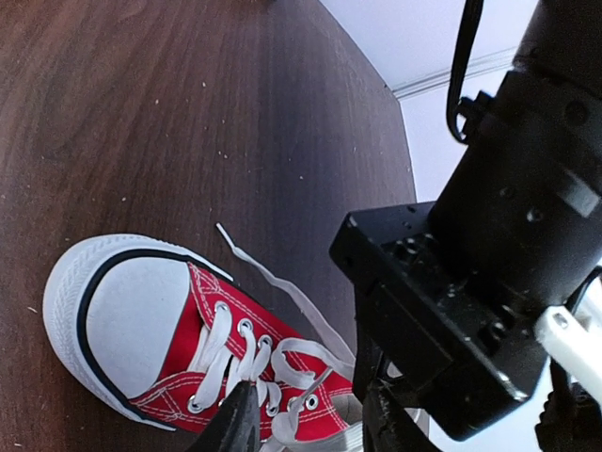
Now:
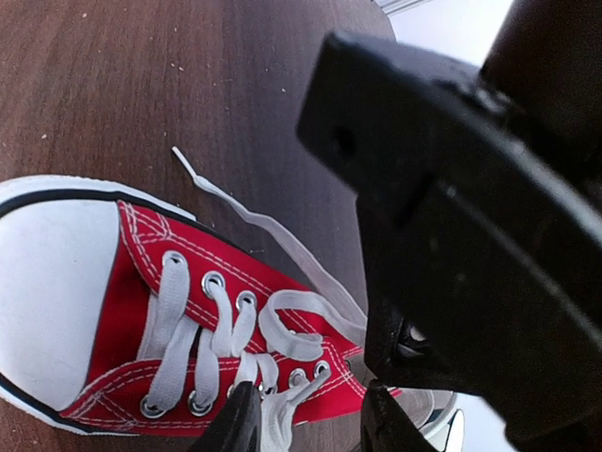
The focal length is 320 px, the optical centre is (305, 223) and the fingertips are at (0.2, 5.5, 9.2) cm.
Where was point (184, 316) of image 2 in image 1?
[224, 346]
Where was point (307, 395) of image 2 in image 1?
[300, 418]
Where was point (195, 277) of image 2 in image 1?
[234, 321]
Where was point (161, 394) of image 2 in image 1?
[202, 397]
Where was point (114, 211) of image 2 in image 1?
[186, 269]
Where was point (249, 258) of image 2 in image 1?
[268, 312]
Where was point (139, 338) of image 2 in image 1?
[192, 356]
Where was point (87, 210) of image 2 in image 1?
[170, 266]
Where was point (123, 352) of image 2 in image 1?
[181, 364]
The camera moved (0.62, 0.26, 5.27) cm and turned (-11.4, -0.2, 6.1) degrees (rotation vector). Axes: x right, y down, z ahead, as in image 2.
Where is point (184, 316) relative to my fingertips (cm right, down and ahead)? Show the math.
Same point in image 1: (224, 346)
Lens distortion: noticeable, but triangulation still works here
Without the rotation = (224, 346) rotated by (11.4, 0.2, -6.1) degrees = (239, 285)
Parallax in x = 239 - 184 = 55 px
Pixels from centre = 239 - 305 = -66 px
Depth = (focal length · move right - pixels from centre · move ahead) / parallax = (320 · 0.62 - (-66) · 5.27) / 55 = (198.4 - (-347.82)) / 55 = 546.22 / 55 = 9.9 cm
Right of the camera ≈ -4.1 cm
Down from the camera ≈ 3.1 cm
From the fingertips = (right, down, depth) - fingertips = (-4.1, 3.1, 9.9) - (0.2, 5.5, 9.2) = (-4.3, -2.4, 0.7) cm
Would closing now pinch that exact spot? no
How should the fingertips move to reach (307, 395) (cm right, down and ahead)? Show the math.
Same point in image 1: (300, 418)
Lens distortion: too large to triangulate
Depth by eye ≈ 12.5 cm
Right of the camera ≈ 0.1 cm
Down from the camera ≈ 7.4 cm
From the fingertips = (right, down, depth) - fingertips = (0.1, 7.4, 12.5) - (0.2, 5.5, 9.2) = (-0.1, 1.9, 3.3) cm
Would closing now pinch that exact spot? no
